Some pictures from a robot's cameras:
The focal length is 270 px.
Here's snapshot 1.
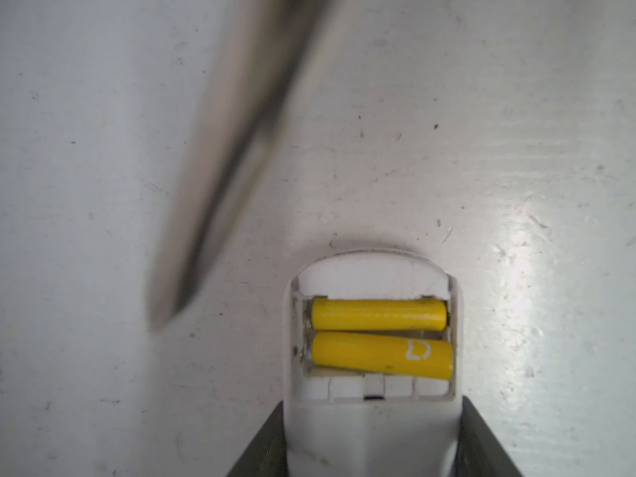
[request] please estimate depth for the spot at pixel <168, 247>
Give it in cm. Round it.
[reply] 12
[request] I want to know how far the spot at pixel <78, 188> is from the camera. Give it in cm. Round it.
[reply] 13
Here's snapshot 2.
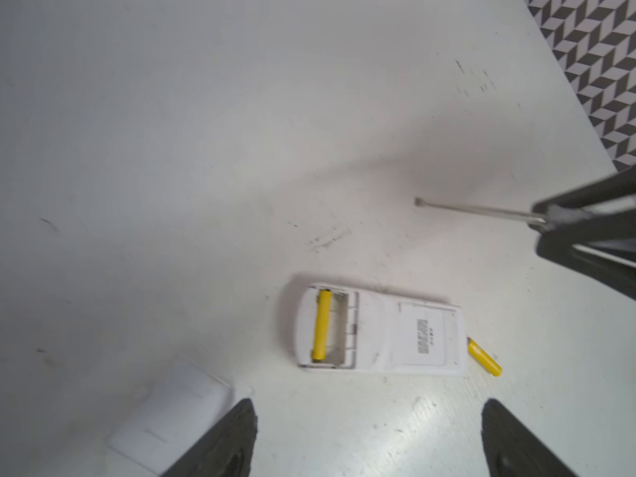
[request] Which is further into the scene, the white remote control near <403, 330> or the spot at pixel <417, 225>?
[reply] spot at pixel <417, 225>
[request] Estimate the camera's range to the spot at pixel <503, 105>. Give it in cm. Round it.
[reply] 36
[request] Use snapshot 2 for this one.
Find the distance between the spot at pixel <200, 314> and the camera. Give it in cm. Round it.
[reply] 18
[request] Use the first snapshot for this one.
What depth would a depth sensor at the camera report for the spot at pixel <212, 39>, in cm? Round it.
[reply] 11
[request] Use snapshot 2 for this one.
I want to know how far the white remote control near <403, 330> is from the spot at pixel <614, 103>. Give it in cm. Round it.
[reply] 66
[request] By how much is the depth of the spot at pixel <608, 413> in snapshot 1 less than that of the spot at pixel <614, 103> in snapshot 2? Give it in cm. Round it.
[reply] 38
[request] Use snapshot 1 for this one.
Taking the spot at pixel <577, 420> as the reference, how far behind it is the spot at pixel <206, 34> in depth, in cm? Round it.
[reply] 4
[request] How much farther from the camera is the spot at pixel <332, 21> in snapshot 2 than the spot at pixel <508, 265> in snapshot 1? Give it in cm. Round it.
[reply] 22
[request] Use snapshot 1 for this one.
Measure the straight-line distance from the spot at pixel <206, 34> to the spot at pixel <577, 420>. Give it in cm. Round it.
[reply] 18
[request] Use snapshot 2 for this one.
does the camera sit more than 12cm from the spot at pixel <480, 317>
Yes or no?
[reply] yes
